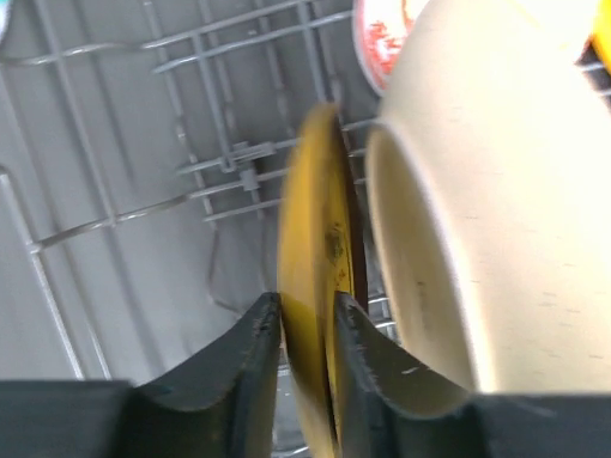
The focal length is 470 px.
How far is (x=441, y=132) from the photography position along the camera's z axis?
11.8 cm

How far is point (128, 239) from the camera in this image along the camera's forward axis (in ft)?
0.935

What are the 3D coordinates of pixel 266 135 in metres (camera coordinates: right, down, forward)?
(-0.022, -0.052, 0.265)

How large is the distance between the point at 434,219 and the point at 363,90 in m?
0.159

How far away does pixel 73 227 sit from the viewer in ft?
0.938

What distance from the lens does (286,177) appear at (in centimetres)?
26.7

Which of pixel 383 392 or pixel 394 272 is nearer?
pixel 383 392

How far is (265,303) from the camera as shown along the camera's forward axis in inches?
5.23

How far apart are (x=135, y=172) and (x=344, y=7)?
14.9 centimetres

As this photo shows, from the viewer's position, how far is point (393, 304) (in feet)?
0.768

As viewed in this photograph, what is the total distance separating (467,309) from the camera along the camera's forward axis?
106mm

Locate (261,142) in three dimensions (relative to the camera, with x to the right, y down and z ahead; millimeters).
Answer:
(-25, -48, 265)

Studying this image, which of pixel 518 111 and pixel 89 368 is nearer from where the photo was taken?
pixel 518 111

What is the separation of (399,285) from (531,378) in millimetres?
118

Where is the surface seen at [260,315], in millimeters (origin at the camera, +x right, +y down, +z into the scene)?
(-12, 23, 122)

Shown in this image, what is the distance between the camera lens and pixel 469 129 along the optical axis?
0.110m

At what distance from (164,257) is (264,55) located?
13.2 centimetres

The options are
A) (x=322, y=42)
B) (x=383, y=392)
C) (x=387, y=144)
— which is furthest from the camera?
(x=322, y=42)

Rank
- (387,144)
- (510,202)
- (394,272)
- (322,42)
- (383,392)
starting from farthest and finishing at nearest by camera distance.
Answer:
1. (322,42)
2. (394,272)
3. (387,144)
4. (510,202)
5. (383,392)

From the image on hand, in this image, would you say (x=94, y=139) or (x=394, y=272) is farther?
(x=94, y=139)

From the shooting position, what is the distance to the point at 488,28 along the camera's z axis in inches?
4.48

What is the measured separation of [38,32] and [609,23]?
0.297 meters

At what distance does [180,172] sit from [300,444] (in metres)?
0.188
